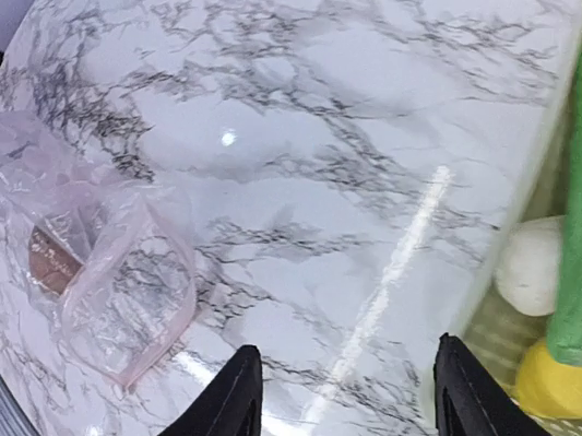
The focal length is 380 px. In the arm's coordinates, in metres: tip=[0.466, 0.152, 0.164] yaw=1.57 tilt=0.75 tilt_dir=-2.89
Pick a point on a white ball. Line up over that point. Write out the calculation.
White ball: pixel (532, 264)
Where the gripper would land: (395, 309)
Gap right in the image ≈ 0.078 m
Gap up in the image ≈ 0.024 m
Image right, in the arm's axes = (cos(yaw), sin(yaw)) = (cos(1.57), sin(1.57)) = (0.001, 1.000)
Image up, in the arm's axes = (-sin(yaw), cos(yaw)) = (-1.000, 0.001)
Move = gap right × image right + gap up × image up = 0.078 × (0.001, 1.000) + 0.024 × (-1.000, 0.001) = (-0.024, 0.078) m
Goal = tip + move = (0.466, 0.152) + (-0.024, 0.078) = (0.442, 0.230) m
Distance to move = √((-0.024)² + 0.078²) = 0.082 m
Already lined up (within 0.02 m)? 0.082 ≥ 0.02, so no
